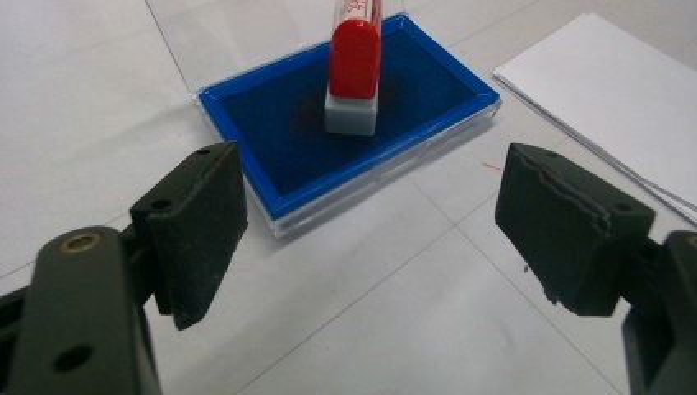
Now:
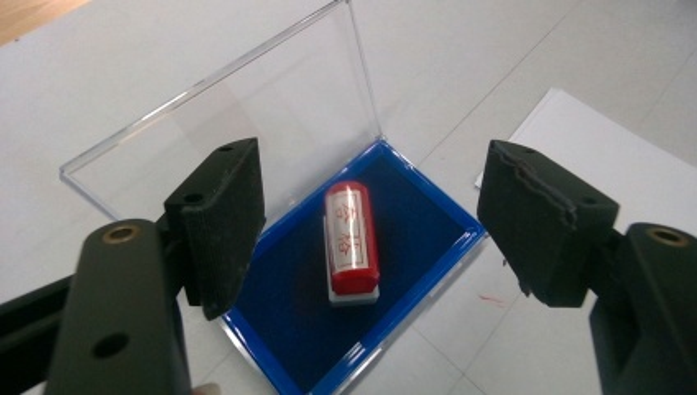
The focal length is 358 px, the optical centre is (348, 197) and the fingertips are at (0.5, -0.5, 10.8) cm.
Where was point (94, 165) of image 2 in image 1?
out of view
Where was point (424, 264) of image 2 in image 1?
[430, 114]
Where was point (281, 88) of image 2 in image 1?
out of view
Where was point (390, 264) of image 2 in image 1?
[394, 109]
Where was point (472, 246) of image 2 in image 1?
[482, 107]
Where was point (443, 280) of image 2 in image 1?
[446, 131]
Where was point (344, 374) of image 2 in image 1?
[325, 187]
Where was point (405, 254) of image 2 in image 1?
[411, 104]
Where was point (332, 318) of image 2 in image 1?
[325, 141]
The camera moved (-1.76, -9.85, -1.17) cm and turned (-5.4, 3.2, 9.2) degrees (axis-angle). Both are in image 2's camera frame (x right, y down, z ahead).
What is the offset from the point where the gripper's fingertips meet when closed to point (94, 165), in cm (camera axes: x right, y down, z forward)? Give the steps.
Match in image 1: out of view, so can't triangulate
Depth ≈ 13.6 cm
Right of the camera ≈ -9.8 cm
Down from the camera ≈ -1.2 cm
From the fingertips = (right, down, depth) − fingertips = (-9.8, -1.2, 13.6) − (0.5, -0.5, 10.8) = (-10.3, -0.7, 2.8) cm
If I closed now, would that point be between the fingertips? no
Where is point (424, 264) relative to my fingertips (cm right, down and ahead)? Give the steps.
Match in image 1: (430, 114)
Lens distortion: small
With the camera's turn undone = (430, 114) rotated by (5.4, -3.2, -9.2) degrees = (394, 68)
Parallax in y = 68 − 264 = -196 px
Pixels from centre = 68 − 197 = -129 px
Depth = (focal length × move down − pixels from centre × move ahead) / parallax = (358 × (-9.85) − (-129) × (-1.17)) / (-196) = (-3526.3 − 150.93) / (-196) = -3677.23 / (-196) = 18.8 cm
Right of the camera = (x − centre x) × depth / focal length = (424 − 348) × 18.8 / 358 = 4.0 cm
Down from the camera = (y − centre y) × depth / focal length = (264 − 197) × 18.8 / 358 = 3.5 cm
From the fingertips = (right, down, depth) − fingertips = (4.0, 3.5, 18.8) − (0.5, -0.5, 10.8) = (3.5, 4.0, 8.0) cm
If I closed now, would that point be between the fingertips? no
